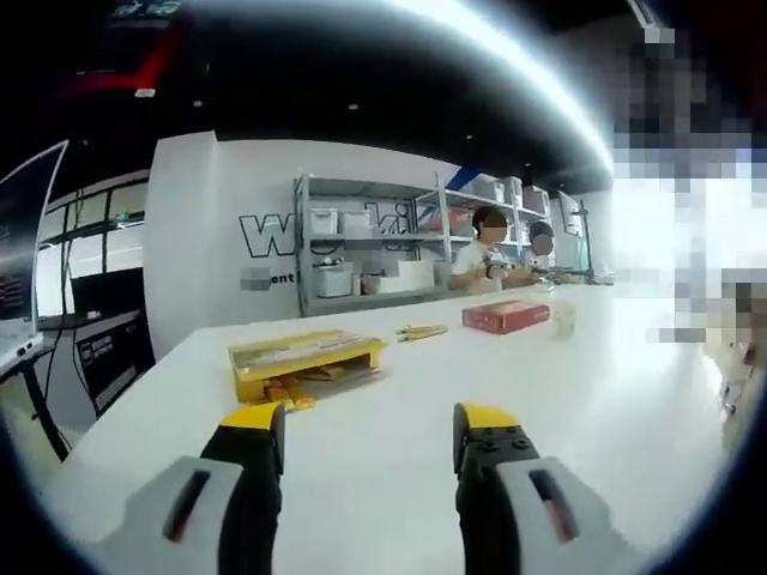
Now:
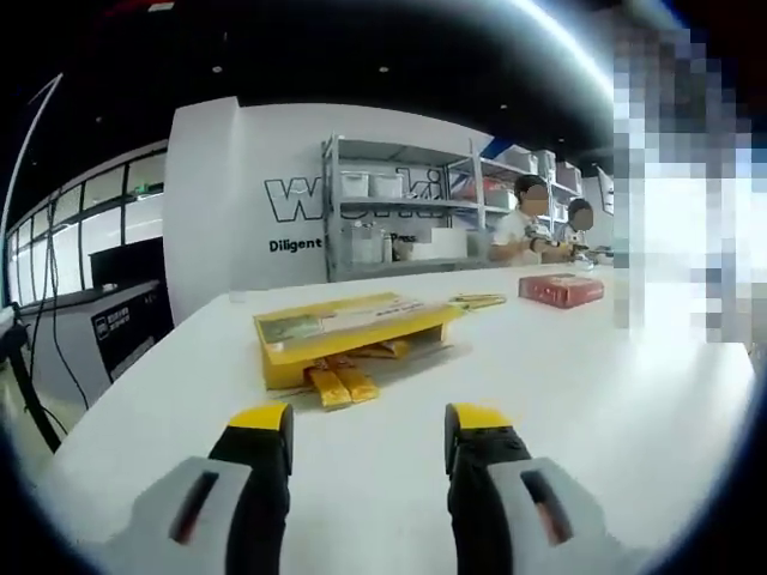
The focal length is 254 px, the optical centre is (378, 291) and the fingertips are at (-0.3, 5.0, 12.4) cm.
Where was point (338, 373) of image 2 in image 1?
[289, 391]
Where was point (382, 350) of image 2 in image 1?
[322, 374]
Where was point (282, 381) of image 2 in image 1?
[248, 395]
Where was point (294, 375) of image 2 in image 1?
[257, 391]
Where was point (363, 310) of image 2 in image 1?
[311, 344]
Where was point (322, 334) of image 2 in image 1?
[279, 361]
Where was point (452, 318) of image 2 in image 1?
[379, 349]
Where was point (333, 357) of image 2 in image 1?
[286, 378]
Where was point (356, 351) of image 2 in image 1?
[303, 374]
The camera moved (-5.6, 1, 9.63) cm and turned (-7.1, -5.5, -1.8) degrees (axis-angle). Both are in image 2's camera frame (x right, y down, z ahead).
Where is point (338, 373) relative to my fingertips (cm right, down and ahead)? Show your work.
Same point in image 1: (289, 391)
Lens distortion: too large to triangulate
Estimated depth ≈ 24.7 cm
Right of the camera ≈ -4.0 cm
Down from the camera ≈ 8.4 cm
Offset = (right, down, depth) − fingertips = (-4.0, 8.4, 24.7) − (-0.3, 5.0, 12.4) = (-3.7, 3.4, 12.3) cm
Would the fingertips close on that exact spot? no
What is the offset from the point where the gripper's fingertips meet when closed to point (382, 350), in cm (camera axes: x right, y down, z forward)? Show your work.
Same point in image 1: (322, 374)
Lens distortion: too large to triangulate
Estimated depth ≈ 30.5 cm
Right of the camera ≈ 0.6 cm
Down from the camera ≈ 7.3 cm
Offset = (right, down, depth) − fingertips = (0.6, 7.3, 30.5) − (-0.3, 5.0, 12.4) = (0.9, 2.3, 18.1) cm
Would the fingertips close on that exact spot? no
